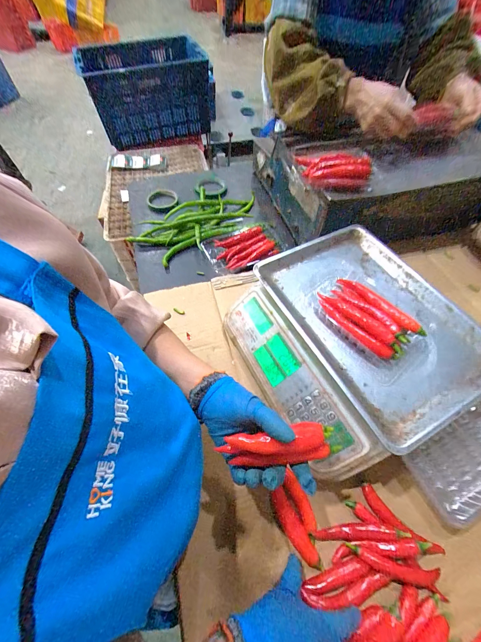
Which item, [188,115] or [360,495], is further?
[188,115]

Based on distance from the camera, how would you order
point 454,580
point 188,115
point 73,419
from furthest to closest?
point 188,115 → point 454,580 → point 73,419

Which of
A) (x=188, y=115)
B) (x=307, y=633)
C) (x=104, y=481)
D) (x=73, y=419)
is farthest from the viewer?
(x=188, y=115)

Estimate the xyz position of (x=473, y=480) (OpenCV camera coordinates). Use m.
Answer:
(0.340, 0.232, 0.379)

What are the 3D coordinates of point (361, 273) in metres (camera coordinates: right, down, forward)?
(0.216, -0.083, 0.462)

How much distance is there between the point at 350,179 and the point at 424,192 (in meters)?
0.177

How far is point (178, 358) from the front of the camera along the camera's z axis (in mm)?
355

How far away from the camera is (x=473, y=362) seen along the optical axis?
1.220ft

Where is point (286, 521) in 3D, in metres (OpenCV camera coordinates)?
(0.063, 0.273, 0.354)

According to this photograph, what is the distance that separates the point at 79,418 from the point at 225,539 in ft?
1.015

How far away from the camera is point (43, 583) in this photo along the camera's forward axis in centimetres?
13.5

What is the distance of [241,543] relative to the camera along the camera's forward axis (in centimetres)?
34.8

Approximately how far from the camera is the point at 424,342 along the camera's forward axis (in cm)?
38.7

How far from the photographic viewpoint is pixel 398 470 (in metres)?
0.386

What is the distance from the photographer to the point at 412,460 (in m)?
0.389

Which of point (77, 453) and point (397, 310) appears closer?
point (77, 453)

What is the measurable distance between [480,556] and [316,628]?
0.247 metres

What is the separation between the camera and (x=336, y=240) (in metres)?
0.496

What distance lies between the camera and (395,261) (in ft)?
1.514

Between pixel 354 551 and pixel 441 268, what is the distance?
59.0 cm

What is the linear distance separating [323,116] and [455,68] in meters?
0.366

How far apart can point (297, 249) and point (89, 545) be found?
458 millimetres

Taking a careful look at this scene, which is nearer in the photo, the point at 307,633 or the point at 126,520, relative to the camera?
the point at 126,520
